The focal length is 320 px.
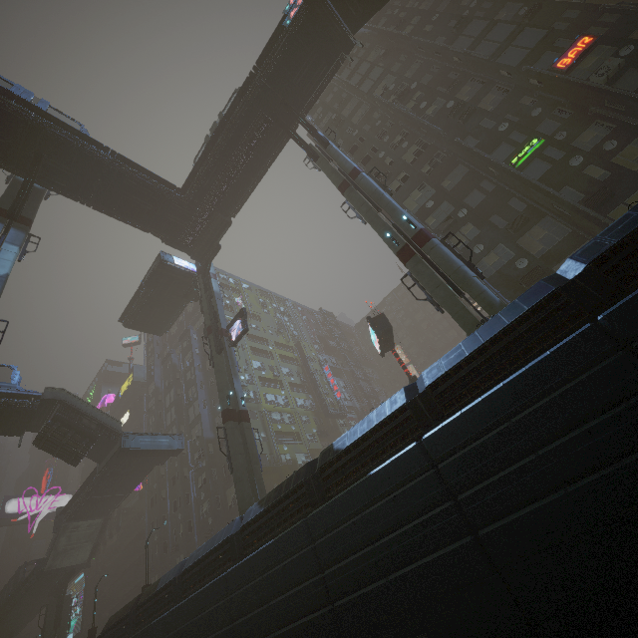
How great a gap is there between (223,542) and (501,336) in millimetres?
16520

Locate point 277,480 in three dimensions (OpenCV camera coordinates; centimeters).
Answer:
(-494, 1936, 3812)

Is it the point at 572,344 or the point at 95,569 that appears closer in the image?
the point at 572,344

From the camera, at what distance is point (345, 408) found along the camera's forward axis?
5681 cm

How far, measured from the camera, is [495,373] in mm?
10156

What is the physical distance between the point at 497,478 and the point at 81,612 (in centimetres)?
7056

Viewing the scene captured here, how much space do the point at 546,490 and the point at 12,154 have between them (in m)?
37.3

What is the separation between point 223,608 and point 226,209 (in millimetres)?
31159

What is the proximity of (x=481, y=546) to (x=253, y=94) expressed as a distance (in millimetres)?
32614

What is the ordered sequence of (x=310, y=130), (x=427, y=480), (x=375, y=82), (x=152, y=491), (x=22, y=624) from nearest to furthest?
(x=427, y=480) → (x=310, y=130) → (x=375, y=82) → (x=152, y=491) → (x=22, y=624)

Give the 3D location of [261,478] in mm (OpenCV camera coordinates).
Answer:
(-3981, 11044, 22156)

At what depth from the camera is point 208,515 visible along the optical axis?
3312 cm

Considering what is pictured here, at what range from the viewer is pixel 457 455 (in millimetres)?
9695

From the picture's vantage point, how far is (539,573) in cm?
784

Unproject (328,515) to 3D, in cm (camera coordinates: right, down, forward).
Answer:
(36, 747, 1210)

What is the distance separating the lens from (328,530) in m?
12.0

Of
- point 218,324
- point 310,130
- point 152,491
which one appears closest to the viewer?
point 310,130

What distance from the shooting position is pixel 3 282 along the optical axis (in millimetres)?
19391

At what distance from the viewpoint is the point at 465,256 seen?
21562mm

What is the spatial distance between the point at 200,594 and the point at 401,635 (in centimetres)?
1121

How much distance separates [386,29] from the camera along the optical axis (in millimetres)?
35156

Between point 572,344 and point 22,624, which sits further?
point 22,624

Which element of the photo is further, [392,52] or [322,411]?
[322,411]
